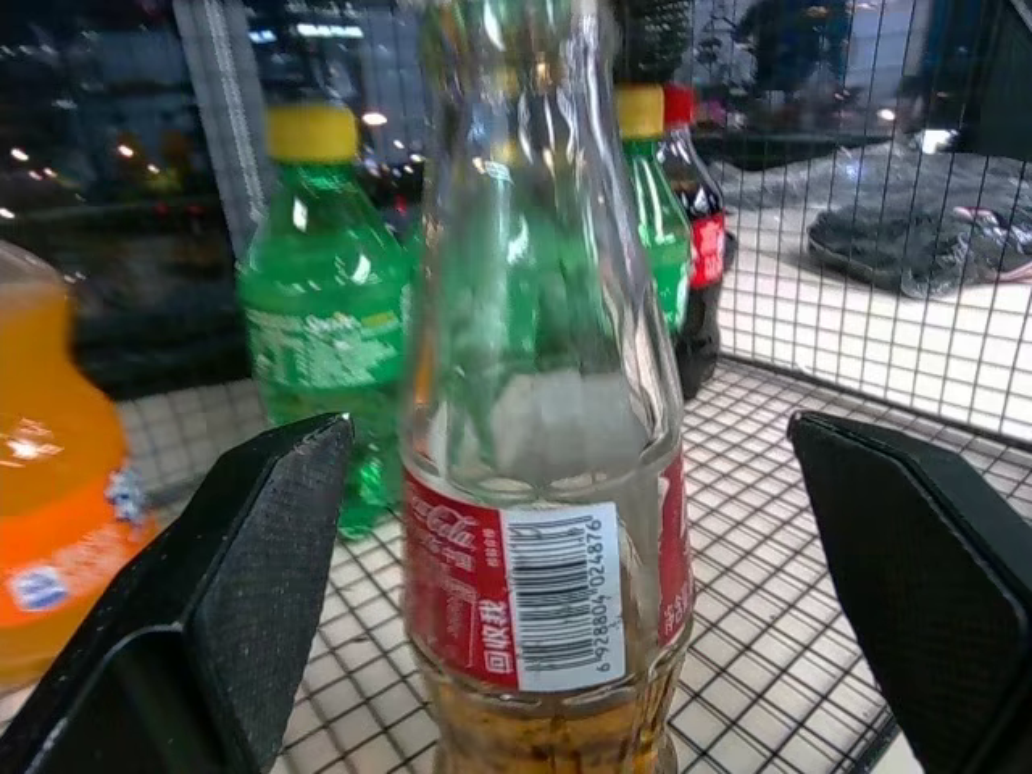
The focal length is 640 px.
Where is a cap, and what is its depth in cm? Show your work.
Position in the image: (307, 133)
Opposite edges: (268, 133), (357, 133)
Span in the image = 357 - 268 = 89 px
True span ≈ 2.9 cm
Depth = focal length × true span / span in the image = 640 × 2.9 / 89 = 20.9 cm
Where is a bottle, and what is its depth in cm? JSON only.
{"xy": [550, 573], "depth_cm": 9.6}
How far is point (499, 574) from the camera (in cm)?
9.7
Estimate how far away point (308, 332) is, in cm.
21.8
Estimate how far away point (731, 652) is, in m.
0.205
